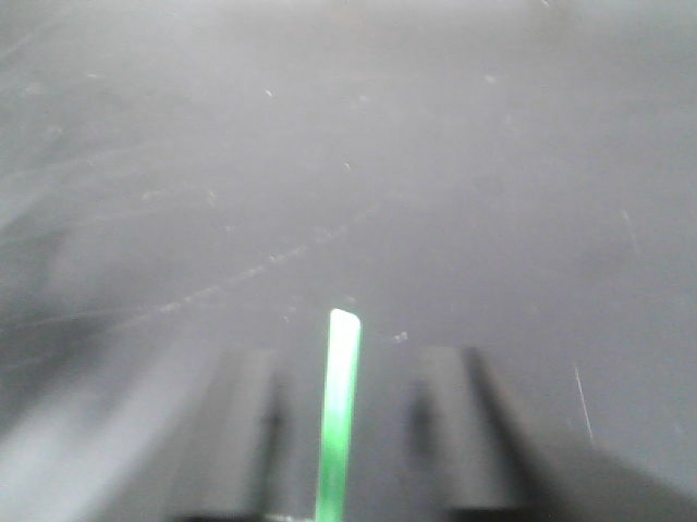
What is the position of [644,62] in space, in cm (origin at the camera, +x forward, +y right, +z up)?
(27.8, 15.2, 9.3)

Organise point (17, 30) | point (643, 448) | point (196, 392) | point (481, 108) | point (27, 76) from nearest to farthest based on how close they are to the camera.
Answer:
point (643, 448)
point (196, 392)
point (481, 108)
point (27, 76)
point (17, 30)

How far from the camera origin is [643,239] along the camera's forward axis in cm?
23.5

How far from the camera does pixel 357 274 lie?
23.7 centimetres

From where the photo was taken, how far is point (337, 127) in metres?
0.298

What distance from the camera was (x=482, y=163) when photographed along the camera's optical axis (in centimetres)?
25.6

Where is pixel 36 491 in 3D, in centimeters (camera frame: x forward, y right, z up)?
(19.9, -11.4, -9.1)

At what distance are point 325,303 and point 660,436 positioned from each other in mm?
131

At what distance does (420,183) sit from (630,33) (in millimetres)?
154

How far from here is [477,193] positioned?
25.3 centimetres

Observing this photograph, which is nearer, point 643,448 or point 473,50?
point 643,448

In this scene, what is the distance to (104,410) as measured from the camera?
0.212m

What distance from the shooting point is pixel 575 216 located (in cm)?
25.0

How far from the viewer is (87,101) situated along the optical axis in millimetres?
389

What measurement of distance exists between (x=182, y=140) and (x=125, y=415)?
174 millimetres

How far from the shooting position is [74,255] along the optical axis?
0.277 metres

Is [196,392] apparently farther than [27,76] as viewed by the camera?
No

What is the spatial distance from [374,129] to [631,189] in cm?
12.9

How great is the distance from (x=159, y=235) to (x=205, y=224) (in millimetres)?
24

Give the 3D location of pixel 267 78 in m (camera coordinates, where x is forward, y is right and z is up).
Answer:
(0.353, -0.052, 0.108)

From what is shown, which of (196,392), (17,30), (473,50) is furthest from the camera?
(17,30)

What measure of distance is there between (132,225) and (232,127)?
0.084 meters

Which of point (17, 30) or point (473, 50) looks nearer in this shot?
point (473, 50)
